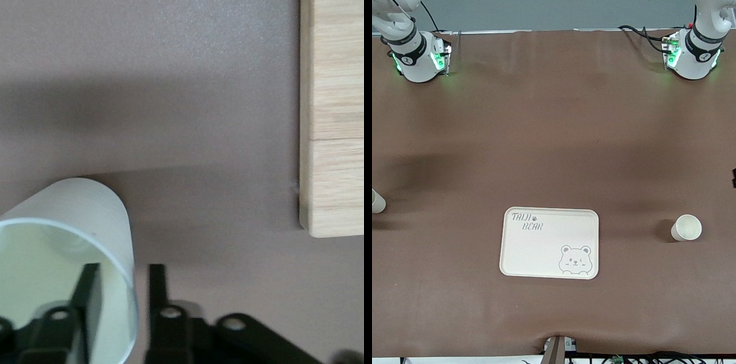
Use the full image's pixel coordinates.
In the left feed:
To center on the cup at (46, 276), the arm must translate left.
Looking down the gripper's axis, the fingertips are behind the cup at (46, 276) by 34 mm.
